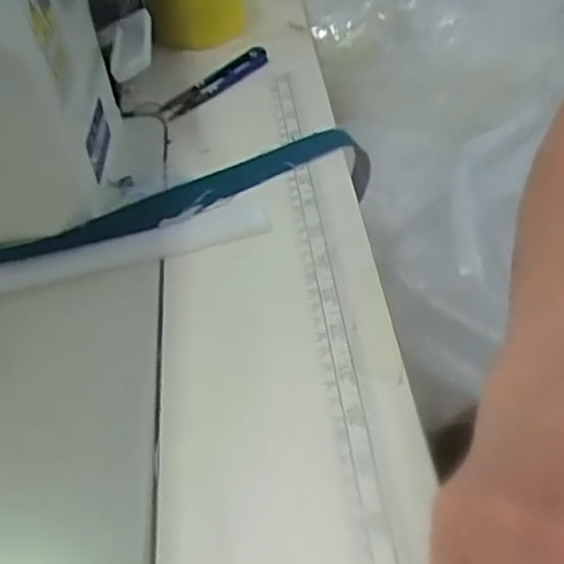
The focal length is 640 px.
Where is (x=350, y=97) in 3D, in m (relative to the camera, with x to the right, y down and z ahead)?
(0.069, -0.184, 0.638)

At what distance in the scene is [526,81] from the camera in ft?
2.220

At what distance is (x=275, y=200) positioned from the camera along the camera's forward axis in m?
0.405

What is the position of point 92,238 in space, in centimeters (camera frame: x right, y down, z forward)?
(-11.1, -2.6, 37.5)

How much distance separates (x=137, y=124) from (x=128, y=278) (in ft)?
0.504

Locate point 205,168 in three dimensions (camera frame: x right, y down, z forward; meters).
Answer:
(-0.055, -0.082, 0.461)

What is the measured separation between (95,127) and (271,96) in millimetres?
145

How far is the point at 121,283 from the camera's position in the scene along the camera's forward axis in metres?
0.370

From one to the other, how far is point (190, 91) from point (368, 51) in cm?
37.9

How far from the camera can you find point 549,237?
300mm

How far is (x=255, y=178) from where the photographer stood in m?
0.416

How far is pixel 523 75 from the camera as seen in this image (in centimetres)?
67.3

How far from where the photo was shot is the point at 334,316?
0.336 metres

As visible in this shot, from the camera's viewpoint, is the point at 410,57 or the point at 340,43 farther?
the point at 340,43

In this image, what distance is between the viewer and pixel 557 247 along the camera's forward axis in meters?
0.291

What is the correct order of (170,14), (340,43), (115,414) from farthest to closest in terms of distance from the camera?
1. (340,43)
2. (170,14)
3. (115,414)

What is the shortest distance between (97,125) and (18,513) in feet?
0.784

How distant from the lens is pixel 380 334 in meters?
0.326

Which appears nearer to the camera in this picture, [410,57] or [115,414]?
[115,414]

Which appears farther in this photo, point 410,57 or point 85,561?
point 410,57

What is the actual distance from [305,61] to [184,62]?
0.096 m

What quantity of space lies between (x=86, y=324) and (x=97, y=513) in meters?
0.103

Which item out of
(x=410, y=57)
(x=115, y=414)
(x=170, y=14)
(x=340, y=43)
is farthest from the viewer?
(x=340, y=43)
